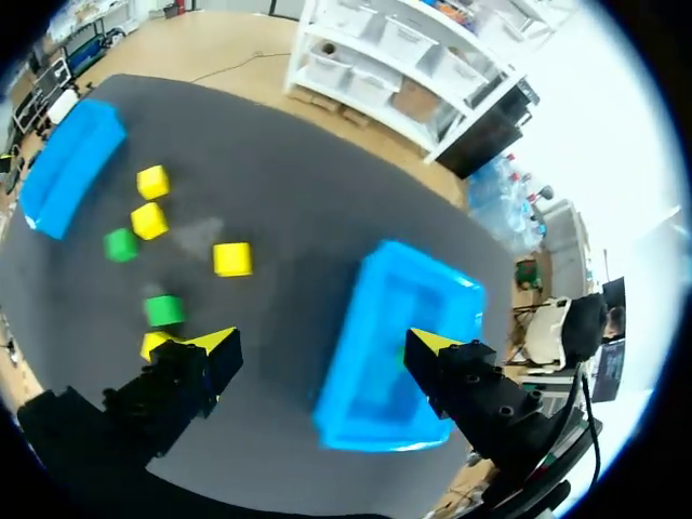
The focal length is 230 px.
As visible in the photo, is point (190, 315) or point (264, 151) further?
point (264, 151)

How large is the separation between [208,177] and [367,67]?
4.288ft

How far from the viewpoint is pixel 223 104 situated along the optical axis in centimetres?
30.2

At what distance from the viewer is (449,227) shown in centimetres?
35.8

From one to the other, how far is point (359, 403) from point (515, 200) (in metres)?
1.474

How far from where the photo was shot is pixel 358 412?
23.6 cm

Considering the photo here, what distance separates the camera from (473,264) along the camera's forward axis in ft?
1.167

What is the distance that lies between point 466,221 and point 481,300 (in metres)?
0.184

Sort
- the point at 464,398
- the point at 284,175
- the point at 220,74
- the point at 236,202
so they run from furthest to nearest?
1. the point at 220,74
2. the point at 284,175
3. the point at 236,202
4. the point at 464,398

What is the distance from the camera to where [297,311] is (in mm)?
256

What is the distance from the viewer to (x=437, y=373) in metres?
0.071

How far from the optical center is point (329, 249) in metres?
0.287

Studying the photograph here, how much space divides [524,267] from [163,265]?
2.012m

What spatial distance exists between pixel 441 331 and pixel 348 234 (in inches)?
7.78

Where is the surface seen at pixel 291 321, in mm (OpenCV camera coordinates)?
(-47, 79, 251)

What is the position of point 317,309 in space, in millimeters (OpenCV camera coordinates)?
(-18, 67, 263)

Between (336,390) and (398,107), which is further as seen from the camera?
(398,107)

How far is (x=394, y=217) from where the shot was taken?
12.88 inches

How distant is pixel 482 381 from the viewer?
0.175ft

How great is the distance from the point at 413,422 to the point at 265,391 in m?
0.211

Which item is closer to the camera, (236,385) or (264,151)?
(236,385)

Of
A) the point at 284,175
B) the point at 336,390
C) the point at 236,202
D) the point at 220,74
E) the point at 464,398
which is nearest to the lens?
the point at 464,398

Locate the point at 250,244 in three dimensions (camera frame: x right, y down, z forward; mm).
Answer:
(-98, -9, 260)
